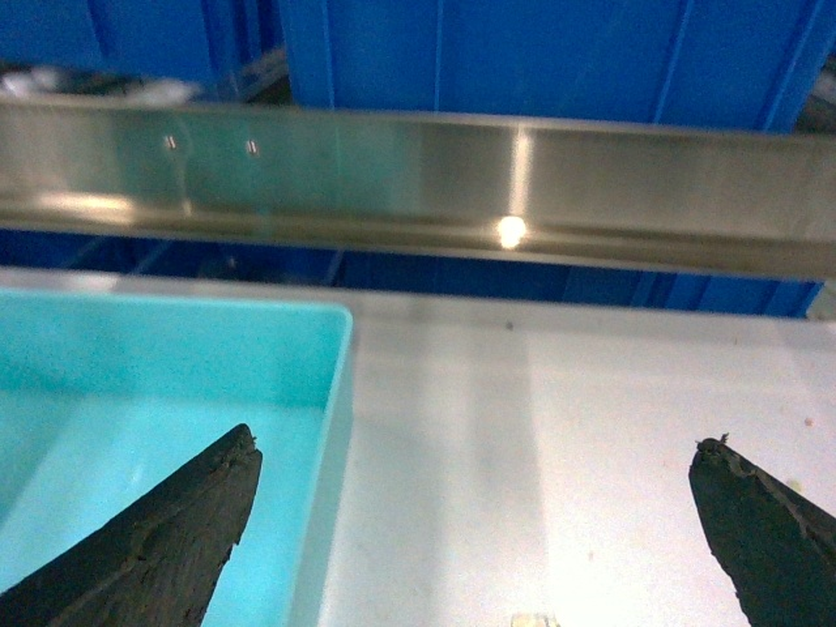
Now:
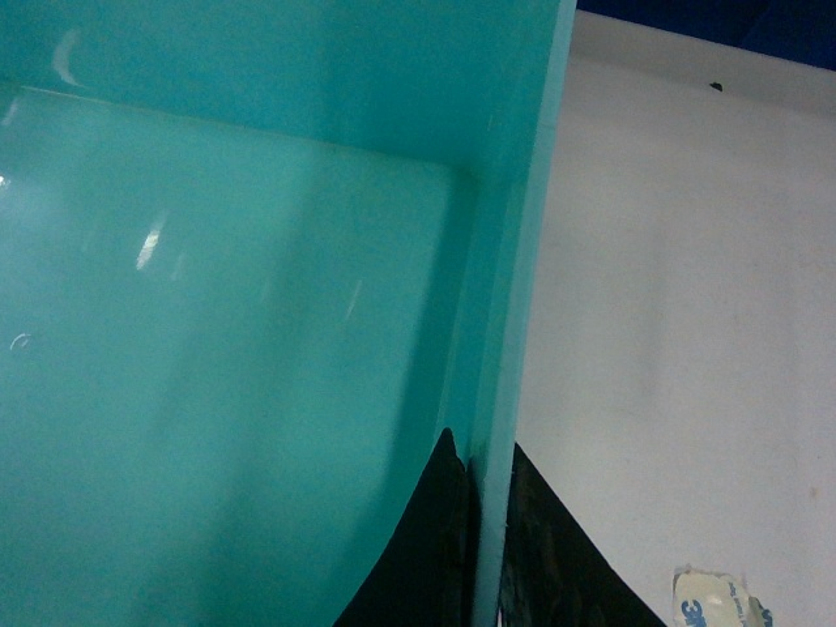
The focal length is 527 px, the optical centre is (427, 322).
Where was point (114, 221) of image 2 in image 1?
[165, 474]
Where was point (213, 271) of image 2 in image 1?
hidden
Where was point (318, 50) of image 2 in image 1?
[278, 366]
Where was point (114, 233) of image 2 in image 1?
hidden
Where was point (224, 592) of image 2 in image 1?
out of view
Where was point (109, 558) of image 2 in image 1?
out of view
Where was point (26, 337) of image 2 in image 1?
hidden
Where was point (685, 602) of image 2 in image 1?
out of view
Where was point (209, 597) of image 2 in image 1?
out of view
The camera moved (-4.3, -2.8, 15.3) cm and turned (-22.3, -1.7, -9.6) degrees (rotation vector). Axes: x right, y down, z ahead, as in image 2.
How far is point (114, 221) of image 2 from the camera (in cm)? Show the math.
Same point in image 1: (165, 474)
Lens distortion: small
Without the rotation = (165, 474) rotated by (22.3, 1.7, 9.6) degrees = (185, 222)
Parallax in x = 185 − 114 = 71 px
Pixels from centre = 185 − 427 = -242 px
Depth = (focal length × move right − pixels from centre × move ahead) ÷ parallax = (527 × (-4.3) − (-242) × 15.3) ÷ 71 = (-2266.1 − (-3702.6)) ÷ 71 = 1436.5 ÷ 71 = 20.2 cm
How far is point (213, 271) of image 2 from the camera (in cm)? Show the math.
Same point in image 1: hidden, so can't triangulate
Depth ≈ 19.9 cm
